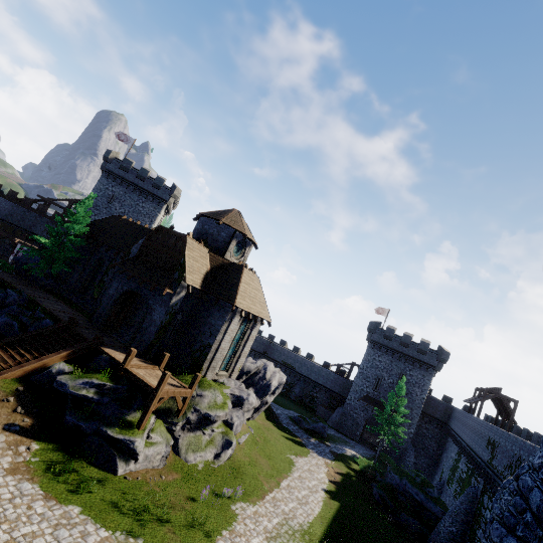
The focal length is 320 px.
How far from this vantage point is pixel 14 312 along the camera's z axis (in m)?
22.3

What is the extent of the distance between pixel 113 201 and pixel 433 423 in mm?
57460

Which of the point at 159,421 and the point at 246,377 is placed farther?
the point at 246,377

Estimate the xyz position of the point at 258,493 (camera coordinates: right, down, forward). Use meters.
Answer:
(-0.76, 14.01, 20.88)

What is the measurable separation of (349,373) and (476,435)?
1064 inches

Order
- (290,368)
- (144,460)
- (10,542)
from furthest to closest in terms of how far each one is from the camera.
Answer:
(290,368)
(144,460)
(10,542)

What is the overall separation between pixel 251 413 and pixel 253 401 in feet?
10.3

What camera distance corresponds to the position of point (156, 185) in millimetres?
49886

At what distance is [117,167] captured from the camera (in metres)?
48.5

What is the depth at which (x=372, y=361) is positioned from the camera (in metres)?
49.5

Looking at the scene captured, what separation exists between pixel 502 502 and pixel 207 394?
17.3m

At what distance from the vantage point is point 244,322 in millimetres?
27293

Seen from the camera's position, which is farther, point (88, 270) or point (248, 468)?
point (88, 270)

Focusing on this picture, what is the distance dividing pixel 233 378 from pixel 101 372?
1168cm

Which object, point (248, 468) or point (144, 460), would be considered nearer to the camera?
point (144, 460)

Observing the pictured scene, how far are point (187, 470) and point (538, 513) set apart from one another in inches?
690

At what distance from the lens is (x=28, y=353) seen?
1964cm

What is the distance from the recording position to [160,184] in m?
50.0

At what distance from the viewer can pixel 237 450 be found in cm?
2367

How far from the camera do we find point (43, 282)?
29025 mm

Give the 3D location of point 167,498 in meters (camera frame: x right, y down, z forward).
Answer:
(-5.14, 11.24, 16.55)

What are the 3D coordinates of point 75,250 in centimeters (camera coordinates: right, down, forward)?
(-1987, -214, 3346)

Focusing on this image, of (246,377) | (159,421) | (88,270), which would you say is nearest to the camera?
(159,421)
